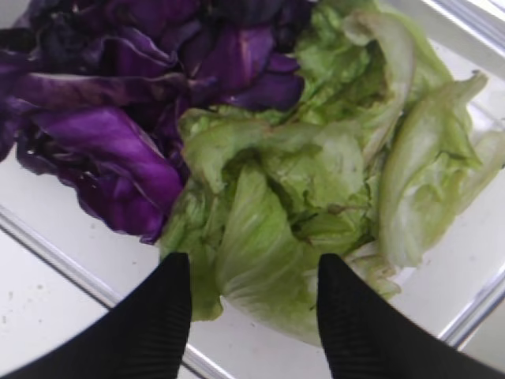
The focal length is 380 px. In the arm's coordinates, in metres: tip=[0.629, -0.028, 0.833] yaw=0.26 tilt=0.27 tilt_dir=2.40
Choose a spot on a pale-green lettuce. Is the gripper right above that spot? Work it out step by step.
Pale-green lettuce: at (268, 238)
Going straight down, the gripper lands at: (255, 280)
Gap right in the picture ≈ 0.004 m
Gap up in the picture ≈ 0.014 m
Picture right, in the arm's axes = (cos(yaw), sin(yaw)) = (cos(0.26), sin(0.26)) = (0.966, 0.257)
Picture up, in the arm's axes = (-sin(yaw), cos(yaw)) = (-0.257, 0.966)
Move = gap right × picture right + gap up × picture up = 0.004 × (0.966, 0.257) + 0.014 × (-0.257, 0.966) = (0.000, 0.015) m
Target = tip + move = (0.629, -0.028) + (0.000, 0.015) = (0.629, -0.013) m
Distance to move = √(0.000² + 0.015²) = 0.015 m
Lined up (within 0.02 m)? 0.015 < 0.02, so yes
